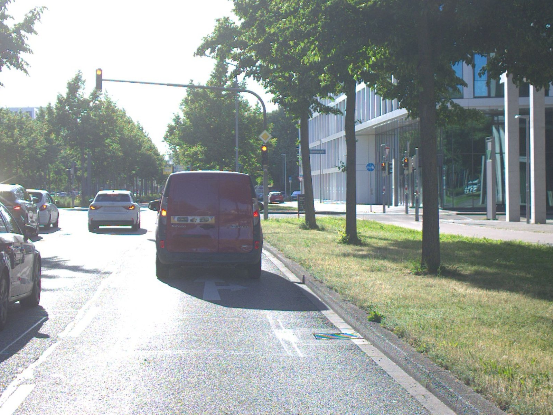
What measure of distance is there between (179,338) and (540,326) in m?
3.56

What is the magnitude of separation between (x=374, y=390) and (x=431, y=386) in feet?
1.65

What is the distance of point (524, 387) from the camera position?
7.98m

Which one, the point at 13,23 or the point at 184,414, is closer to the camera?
the point at 184,414

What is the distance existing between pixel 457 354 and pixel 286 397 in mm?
1707

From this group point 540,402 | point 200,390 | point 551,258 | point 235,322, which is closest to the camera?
point 540,402

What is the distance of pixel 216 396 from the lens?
8.25 metres

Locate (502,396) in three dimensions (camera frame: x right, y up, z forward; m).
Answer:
(1.47, -1.22, 7.73)

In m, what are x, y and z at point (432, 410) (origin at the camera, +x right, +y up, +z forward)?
(1.06, -1.37, 8.06)

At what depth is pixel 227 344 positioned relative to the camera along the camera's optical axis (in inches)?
437

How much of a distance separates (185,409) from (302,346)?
3.53 meters

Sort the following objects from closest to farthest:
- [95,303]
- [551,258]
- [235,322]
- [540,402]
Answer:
[540,402] → [235,322] → [95,303] → [551,258]

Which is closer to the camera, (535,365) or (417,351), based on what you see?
(535,365)

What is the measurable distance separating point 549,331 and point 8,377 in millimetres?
5318

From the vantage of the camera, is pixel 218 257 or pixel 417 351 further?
pixel 218 257

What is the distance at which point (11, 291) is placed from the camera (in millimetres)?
12076

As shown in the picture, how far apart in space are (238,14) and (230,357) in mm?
28322

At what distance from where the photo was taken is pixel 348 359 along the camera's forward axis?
1035 cm

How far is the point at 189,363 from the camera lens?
32.1 ft

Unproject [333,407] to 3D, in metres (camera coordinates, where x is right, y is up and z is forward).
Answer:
(0.38, -1.35, 8.03)

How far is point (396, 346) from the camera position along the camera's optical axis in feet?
35.6

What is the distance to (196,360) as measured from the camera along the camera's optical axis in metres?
9.98

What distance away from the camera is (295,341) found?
38.0ft
